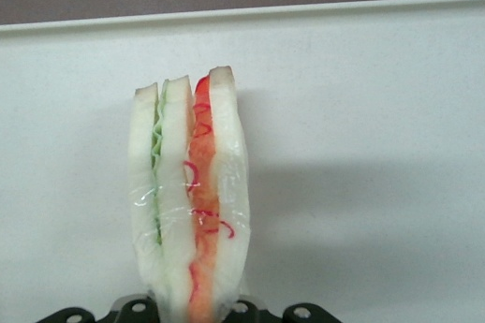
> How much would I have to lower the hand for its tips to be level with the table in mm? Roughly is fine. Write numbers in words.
seventy-four millimetres
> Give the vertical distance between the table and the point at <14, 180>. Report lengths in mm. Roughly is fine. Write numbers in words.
zero millimetres
